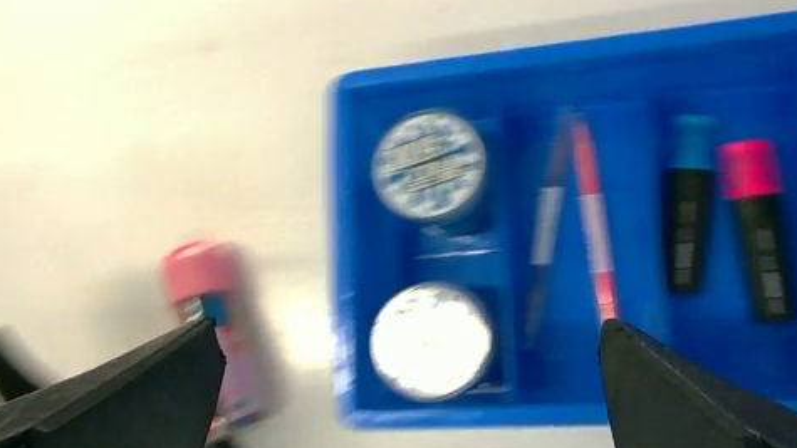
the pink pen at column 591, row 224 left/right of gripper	right
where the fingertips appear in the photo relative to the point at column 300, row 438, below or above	above
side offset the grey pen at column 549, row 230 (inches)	right by 3.0
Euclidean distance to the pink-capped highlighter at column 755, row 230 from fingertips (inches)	11.4
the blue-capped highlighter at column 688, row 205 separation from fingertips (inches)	11.1
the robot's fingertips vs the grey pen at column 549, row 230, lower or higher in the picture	lower
